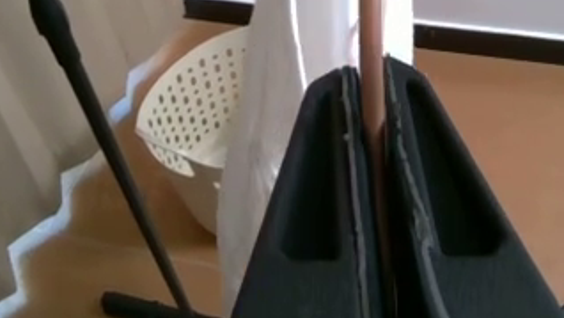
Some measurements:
The surface at [45, 11] is how far from the camera? No need to be exact. Spell it out.
Answer: two feet
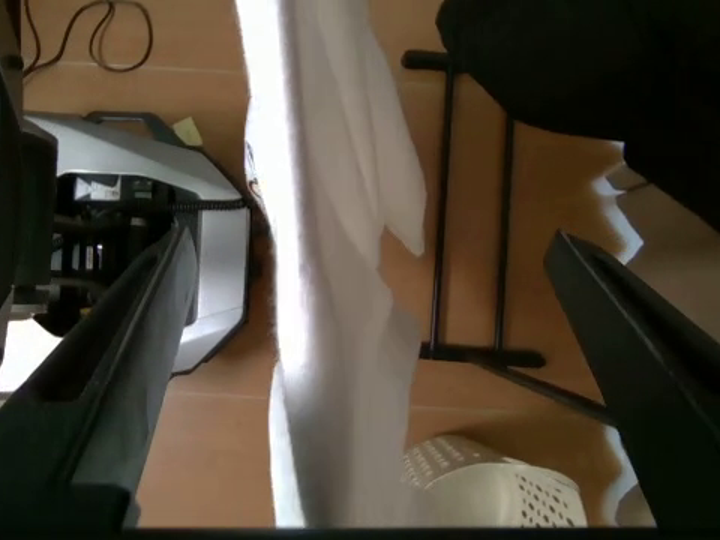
The surface at [32, 65] is how far from the camera? No need to be exact. Spell it out.
Answer: four feet
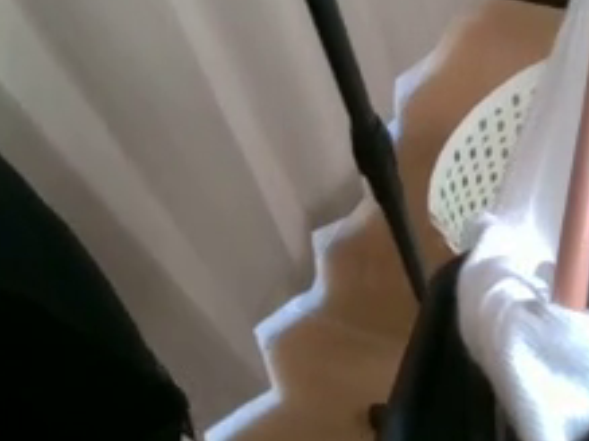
The surface at [235, 281] is how far from the camera? No need to be exact. Spell it out.
Answer: four feet
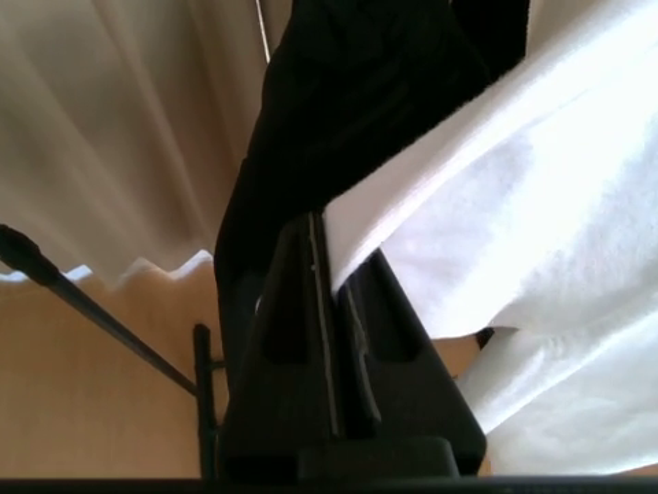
The surface at [185, 295] is how far from the camera? No need to be exact. Spell it out.
Answer: four feet
